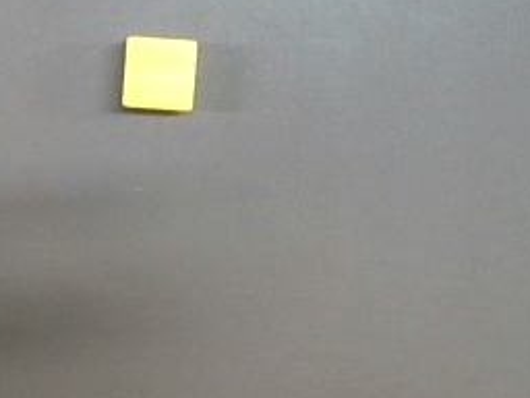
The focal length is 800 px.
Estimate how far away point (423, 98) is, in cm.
60.6
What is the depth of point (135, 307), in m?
0.63
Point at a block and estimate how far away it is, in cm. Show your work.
Pixel: (162, 73)
Endpoints: (122, 72), (196, 77)
Apparent size = √((196 − 122)² + (77 − 72)²) = 74 px
Real size ≈ 5.3 cm
Distance from the camera = focal length × real size / apparent size = 800 × 5.3 / 74 = 57.3 cm
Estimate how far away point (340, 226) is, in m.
0.62
